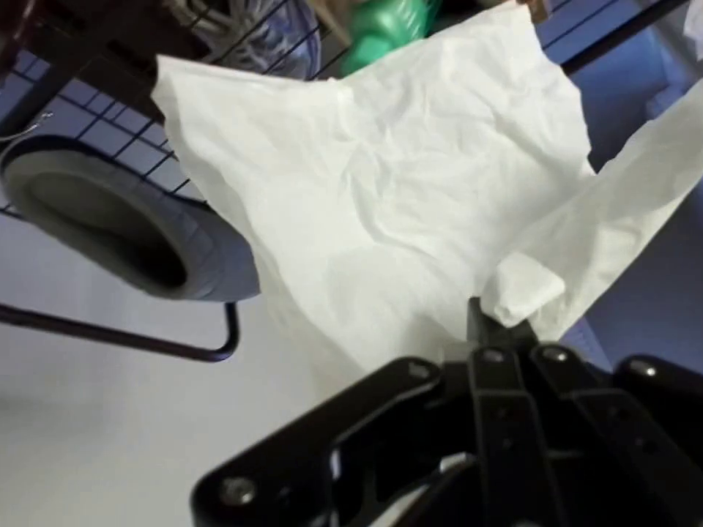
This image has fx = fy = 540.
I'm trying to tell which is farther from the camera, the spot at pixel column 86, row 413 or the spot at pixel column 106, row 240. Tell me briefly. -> The more distant is the spot at pixel column 86, row 413.
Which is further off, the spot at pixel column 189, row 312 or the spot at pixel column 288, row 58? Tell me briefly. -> My answer is the spot at pixel column 189, row 312.
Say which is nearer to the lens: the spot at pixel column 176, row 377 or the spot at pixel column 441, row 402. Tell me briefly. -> It looks like the spot at pixel column 441, row 402 is nearer.
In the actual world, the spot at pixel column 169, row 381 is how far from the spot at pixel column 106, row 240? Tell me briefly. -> My estimate is 51.3 centimeters.
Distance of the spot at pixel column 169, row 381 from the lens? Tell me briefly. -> Approximately 93.2 centimeters.
